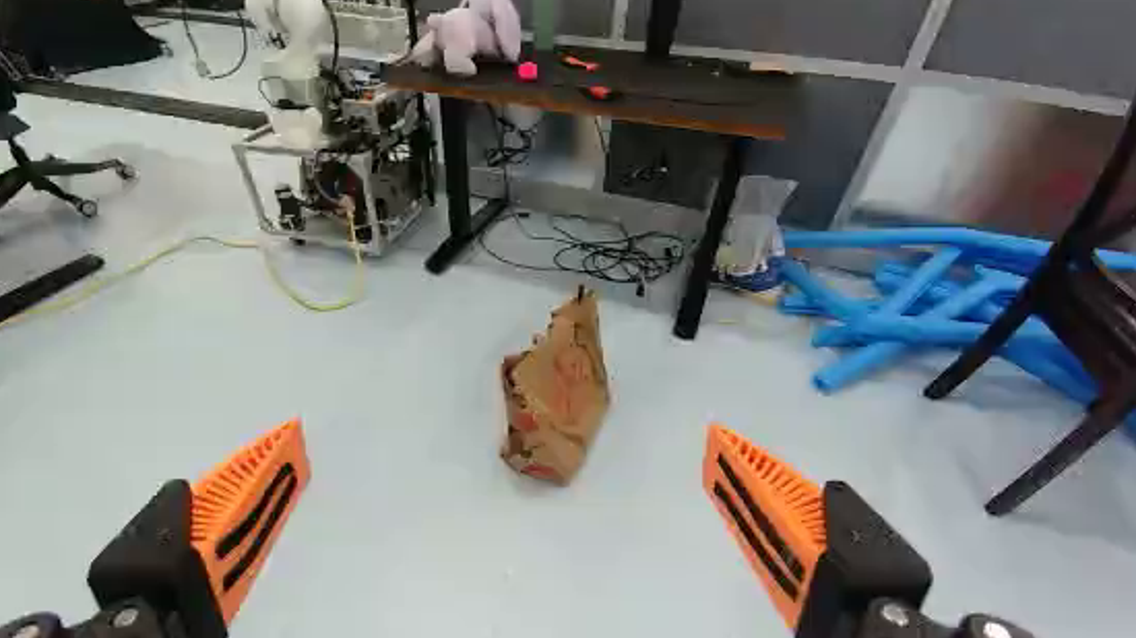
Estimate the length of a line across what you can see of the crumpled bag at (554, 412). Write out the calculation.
Actual size ≈ 37.5 cm
Endpoints: (554, 310), (554, 484)
Size in the image = 484 − 310 = 174 px
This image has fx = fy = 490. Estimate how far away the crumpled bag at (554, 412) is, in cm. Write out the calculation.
Distance = focal length × actual size / size in the image = 490 × 37.5 / 174 = 105.6 cm
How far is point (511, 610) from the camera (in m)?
0.92
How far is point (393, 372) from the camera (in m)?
1.37
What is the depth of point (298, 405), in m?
1.29
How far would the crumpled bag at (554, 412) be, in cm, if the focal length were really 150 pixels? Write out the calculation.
Distance = focal length × actual size / size in the image = 150 × 37.5 / 174 = 32.3 cm
